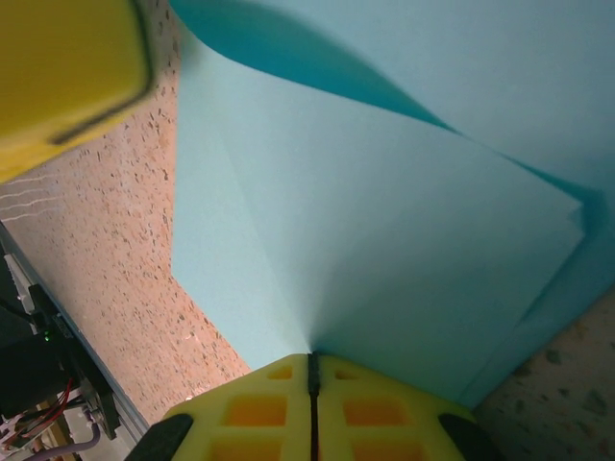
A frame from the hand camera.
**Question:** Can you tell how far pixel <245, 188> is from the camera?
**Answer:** 3.6 in

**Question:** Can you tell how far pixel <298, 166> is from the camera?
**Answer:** 3.1 in

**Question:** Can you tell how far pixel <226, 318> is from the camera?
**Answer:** 4.8 in

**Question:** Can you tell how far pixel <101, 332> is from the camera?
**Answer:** 10.5 in

